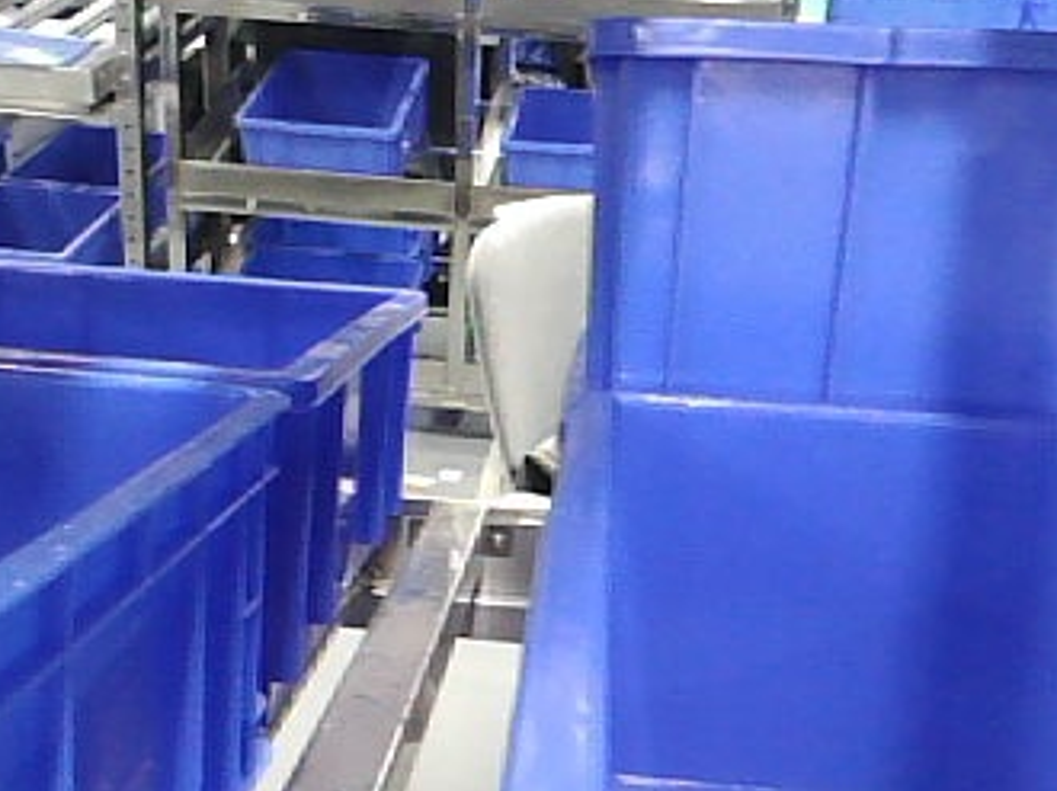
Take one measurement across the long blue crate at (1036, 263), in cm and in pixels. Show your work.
Real size ~ 14.1 cm
Edges: (1029, 413), (1047, 36)
Size in the image = sqrt((1047 - 1029)**2 + (413 - 36)**2) = 377 px
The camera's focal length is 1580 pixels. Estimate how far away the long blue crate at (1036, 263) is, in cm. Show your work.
Distance from the camera = focal length * real size / size in the image = 1580 * 14.1 / 377 = 59.1 cm
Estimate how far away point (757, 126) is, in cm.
61.3
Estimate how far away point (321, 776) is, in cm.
62.0
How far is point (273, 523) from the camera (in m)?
0.644
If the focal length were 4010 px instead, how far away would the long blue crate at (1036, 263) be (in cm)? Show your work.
Distance from the camera = focal length * real size / size in the image = 4010 * 14.1 / 377 = 150.0 cm
